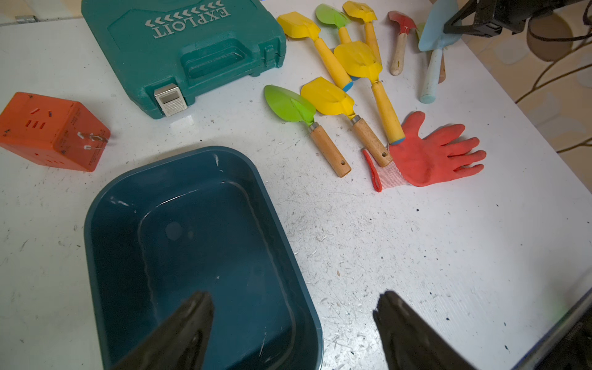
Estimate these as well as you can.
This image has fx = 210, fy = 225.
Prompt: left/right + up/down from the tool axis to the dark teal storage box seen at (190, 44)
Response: 150 mm left, then 122 mm up

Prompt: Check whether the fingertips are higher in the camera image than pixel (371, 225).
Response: no

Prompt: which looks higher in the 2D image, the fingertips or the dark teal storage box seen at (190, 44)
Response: the dark teal storage box seen at (190, 44)

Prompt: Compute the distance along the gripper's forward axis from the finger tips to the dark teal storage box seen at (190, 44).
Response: 284 mm

